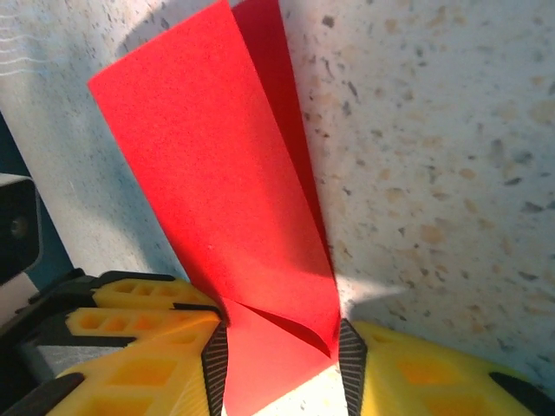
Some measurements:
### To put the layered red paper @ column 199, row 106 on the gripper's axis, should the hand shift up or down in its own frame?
Up

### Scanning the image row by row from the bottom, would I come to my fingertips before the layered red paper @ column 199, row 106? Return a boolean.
True

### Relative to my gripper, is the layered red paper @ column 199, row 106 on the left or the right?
Left

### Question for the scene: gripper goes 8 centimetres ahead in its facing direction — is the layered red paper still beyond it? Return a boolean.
False

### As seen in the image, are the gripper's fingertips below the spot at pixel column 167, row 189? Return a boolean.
True

